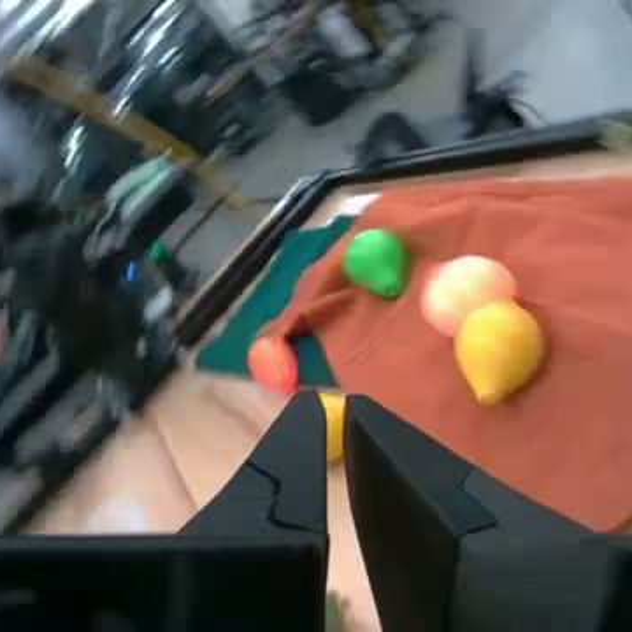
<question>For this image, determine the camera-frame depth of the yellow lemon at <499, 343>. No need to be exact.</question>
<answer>29 cm from the camera.</answer>
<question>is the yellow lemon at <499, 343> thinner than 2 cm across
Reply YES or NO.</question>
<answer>NO</answer>
